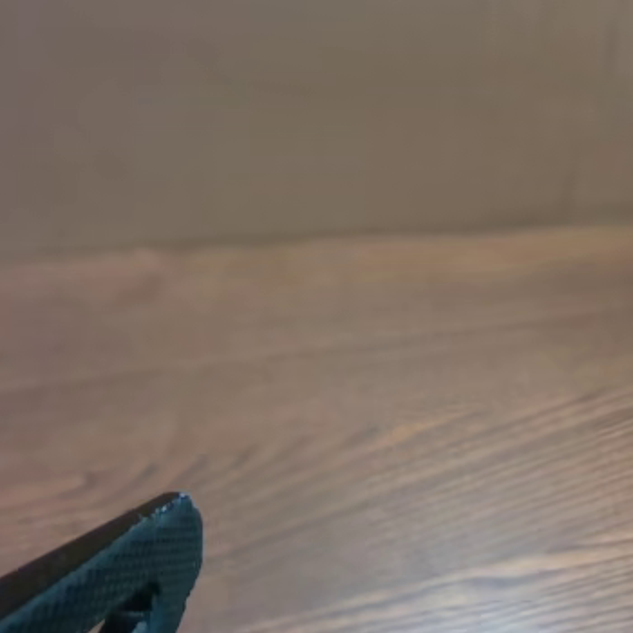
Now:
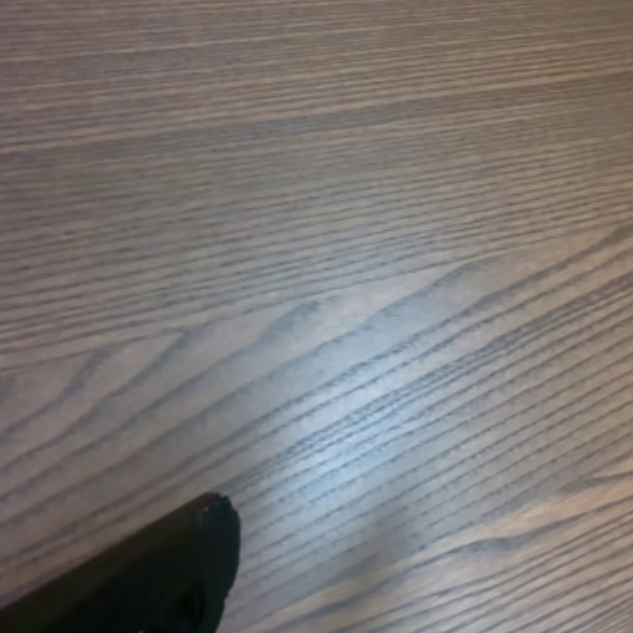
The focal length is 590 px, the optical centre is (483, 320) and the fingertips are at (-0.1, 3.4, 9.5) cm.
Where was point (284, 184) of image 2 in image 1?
[365, 372]
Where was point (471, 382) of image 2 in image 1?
[476, 477]
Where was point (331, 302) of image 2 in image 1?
[387, 428]
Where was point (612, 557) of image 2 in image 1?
[591, 603]
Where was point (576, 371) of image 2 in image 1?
[555, 475]
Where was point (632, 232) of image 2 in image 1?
[597, 396]
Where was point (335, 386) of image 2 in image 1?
[386, 473]
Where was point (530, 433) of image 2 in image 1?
[522, 510]
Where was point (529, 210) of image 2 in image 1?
[519, 385]
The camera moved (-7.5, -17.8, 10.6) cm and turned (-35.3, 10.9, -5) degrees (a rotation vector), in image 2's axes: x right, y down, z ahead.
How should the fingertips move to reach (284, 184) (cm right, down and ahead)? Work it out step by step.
Match in image 1: (365, 372)
Lens distortion: small
Corrected for the turn = (365, 372) rotated by (35.3, -10.9, 5) degrees = (221, -56)
Shift in y = -56 − 184 = -240 px
Pixels from centre = -56 − 320 = -376 px
Depth = (focal length × move down − pixels from centre × move ahead) / shift = (590 × (-17.8) − (-376) × 10.6) / (-240) = (-10502 − (-3985.6)) / (-240) = -6516.4 / (-240) = 27.2 cm
Right of the camera = (x − centre x) × depth / focal length = (284 − 483) × 27.2 / 590 = -9.2 cm
Down from the camera = (y − centre y) × depth / focal length = (184 − 320) × 27.2 / 590 = -6.3 cm
Offset = (right, down, depth) − fingertips = (-9.2, -6.3, 27.2) − (-0.1, 3.4, 9.5) = (-9.1, -9.7, 17.7) cm
Is that point where the fingertips would close? no
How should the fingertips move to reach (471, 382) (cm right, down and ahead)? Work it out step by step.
Match in image 1: (476, 477)
Lens distortion: small
Corrected for the turn = (476, 477) rotated by (35.3, -10.9, 5) degrees = (359, 92)
Shift in y = 92 − 382 = -290 px
Pixels from centre = 92 − 320 = -228 px
Depth = (focal length × move down − pixels from centre × move ahead) / shift = (590 × (-17.8) − (-228) × 10.6) / (-290) = (-10502 − (-2416.8)) / (-290) = -8085.2 / (-290) = 27.9 cm
Right of the camera = (x − centre x) × depth / focal length = (471 − 483) × 27.9 / 590 = -0.6 cm
Down from the camera = (y − centre y) × depth / focal length = (382 − 320) × 27.9 / 590 = 2.9 cm
Offset = (right, down, depth) − fingertips = (-0.6, 2.9, 27.9) − (-0.1, 3.4, 9.5) = (-0.5, -0.5, 18.4) cm
Is that point where the fingertips would close? no
